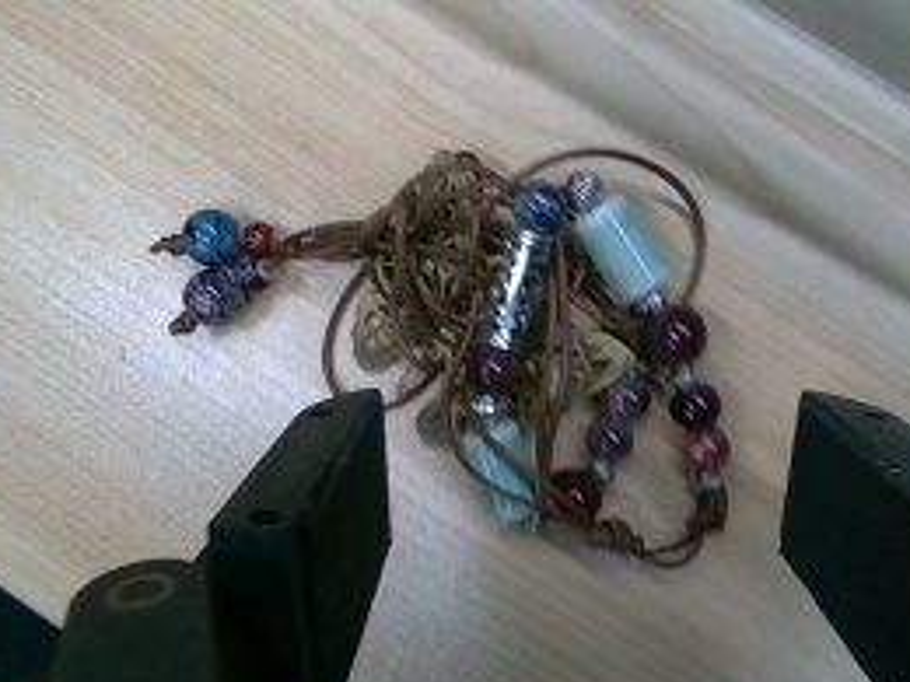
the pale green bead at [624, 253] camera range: 11.6 cm
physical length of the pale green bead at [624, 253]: 1.5 cm
